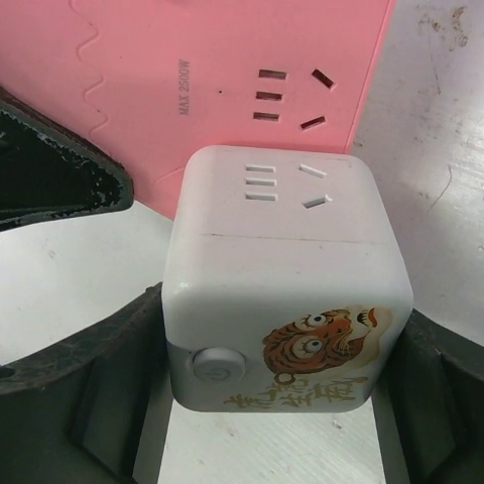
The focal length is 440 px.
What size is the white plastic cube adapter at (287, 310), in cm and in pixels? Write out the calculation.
Actual span ≈ 7.3 cm
Edge pixels: (287, 151), (287, 411)
Apparent span = 411 − 151 = 260 px
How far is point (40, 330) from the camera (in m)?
0.36
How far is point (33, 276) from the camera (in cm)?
35.8
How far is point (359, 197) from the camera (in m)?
0.12
